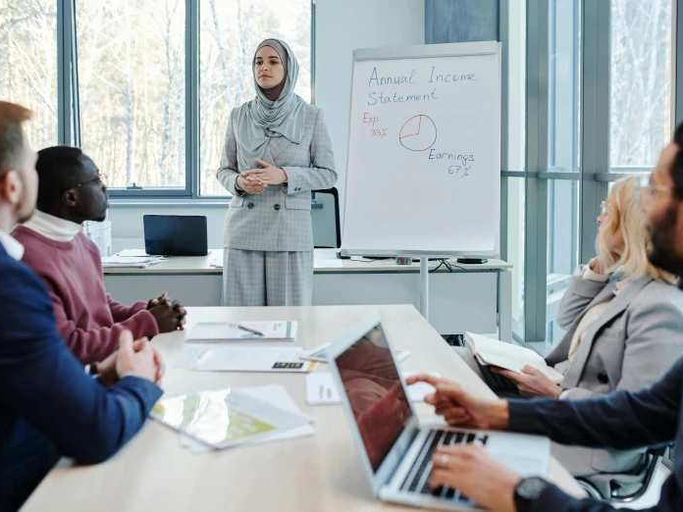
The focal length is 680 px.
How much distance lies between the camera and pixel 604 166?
319cm

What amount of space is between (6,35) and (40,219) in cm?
494

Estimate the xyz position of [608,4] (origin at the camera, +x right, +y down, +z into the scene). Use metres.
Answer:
(1.23, -1.15, 3.12)

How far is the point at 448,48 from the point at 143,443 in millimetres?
2250

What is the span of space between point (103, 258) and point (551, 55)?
9.04ft

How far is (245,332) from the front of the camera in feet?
6.49

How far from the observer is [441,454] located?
102cm

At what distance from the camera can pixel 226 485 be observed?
104 centimetres

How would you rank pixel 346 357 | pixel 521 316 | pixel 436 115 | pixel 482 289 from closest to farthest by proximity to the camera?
pixel 346 357 < pixel 436 115 < pixel 482 289 < pixel 521 316

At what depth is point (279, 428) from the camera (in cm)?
126

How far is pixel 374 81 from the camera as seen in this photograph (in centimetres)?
300

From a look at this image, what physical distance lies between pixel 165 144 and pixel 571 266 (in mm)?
3600

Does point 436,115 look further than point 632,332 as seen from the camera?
Yes

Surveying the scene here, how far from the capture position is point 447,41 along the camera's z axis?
190 inches

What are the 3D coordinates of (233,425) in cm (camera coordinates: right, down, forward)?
(-20, 31, 126)

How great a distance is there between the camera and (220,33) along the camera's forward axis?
577cm

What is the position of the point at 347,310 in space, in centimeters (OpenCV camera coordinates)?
(2, 19, 238)

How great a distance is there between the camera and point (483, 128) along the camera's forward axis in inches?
113

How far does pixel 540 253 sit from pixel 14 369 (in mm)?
3657

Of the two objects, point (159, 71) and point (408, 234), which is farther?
point (159, 71)

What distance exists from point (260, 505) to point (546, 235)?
3514 mm

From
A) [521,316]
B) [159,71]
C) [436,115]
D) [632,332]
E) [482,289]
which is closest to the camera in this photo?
[632,332]

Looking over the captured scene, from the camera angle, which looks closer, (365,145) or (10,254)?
(10,254)
